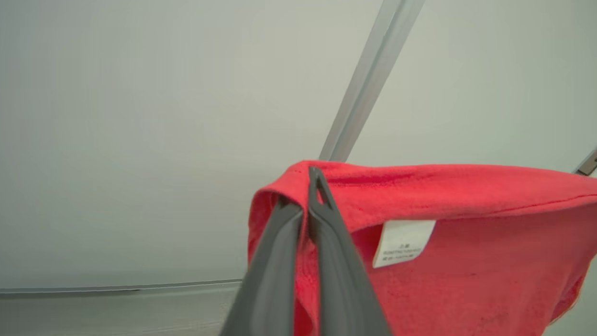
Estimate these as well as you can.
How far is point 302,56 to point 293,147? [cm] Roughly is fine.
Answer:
approximately 18 cm
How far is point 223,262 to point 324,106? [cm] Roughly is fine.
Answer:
approximately 49 cm
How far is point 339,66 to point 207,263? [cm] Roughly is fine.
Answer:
approximately 58 cm
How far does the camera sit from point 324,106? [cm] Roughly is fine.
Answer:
approximately 46 cm
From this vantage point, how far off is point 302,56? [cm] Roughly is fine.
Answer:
approximately 40 cm
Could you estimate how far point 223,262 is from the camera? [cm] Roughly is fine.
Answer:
approximately 64 cm
